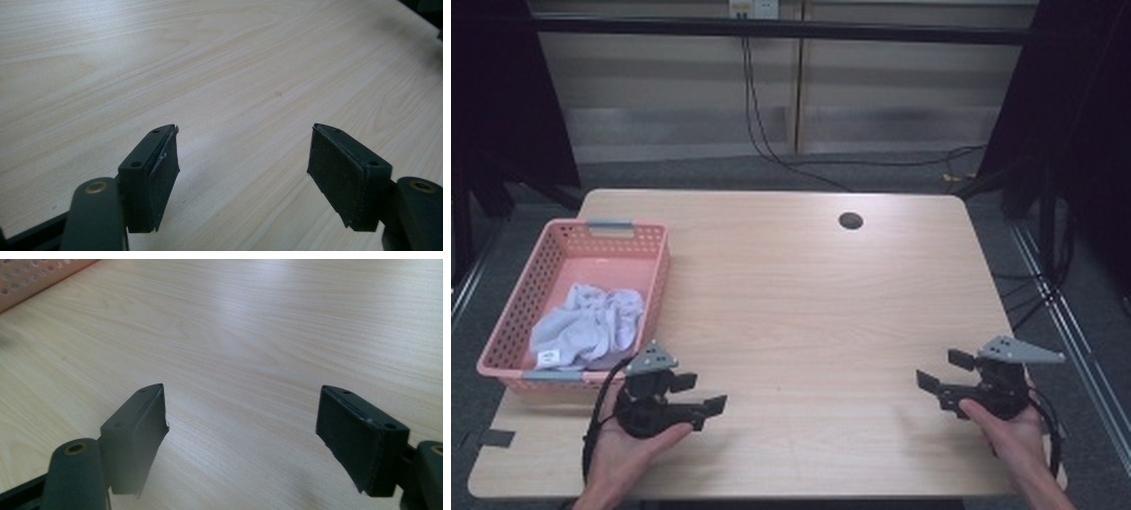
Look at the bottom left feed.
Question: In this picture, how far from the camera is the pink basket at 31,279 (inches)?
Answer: 14 inches.

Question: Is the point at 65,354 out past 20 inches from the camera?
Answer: No.

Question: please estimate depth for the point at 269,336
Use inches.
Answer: 8 inches.

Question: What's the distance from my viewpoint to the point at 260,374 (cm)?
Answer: 19 centimeters.

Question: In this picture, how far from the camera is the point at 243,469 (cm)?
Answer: 14 centimeters.

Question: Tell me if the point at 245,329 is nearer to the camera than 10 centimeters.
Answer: No.

